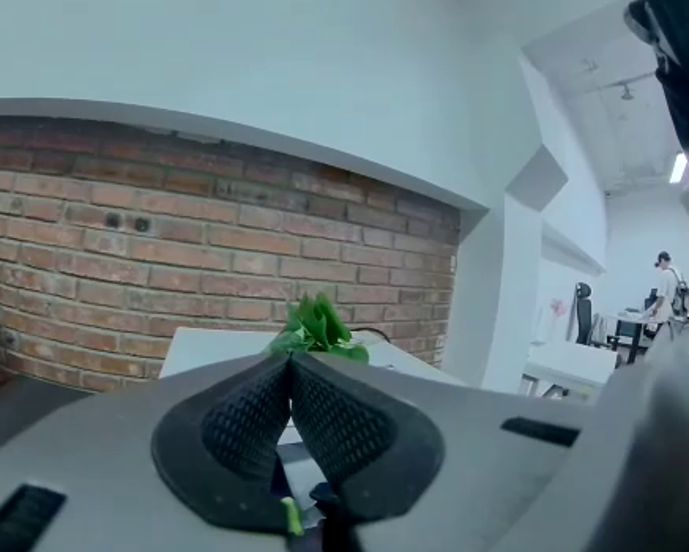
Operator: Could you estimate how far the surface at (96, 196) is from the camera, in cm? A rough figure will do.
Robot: 32 centimetres.
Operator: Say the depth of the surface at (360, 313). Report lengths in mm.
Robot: 720 millimetres.
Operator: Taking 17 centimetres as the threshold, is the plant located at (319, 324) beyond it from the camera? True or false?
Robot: True.
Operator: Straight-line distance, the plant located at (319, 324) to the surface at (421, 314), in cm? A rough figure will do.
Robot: 63 centimetres.
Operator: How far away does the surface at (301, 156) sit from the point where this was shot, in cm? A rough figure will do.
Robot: 52 centimetres.
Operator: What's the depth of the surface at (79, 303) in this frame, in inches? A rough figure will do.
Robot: 13 inches.
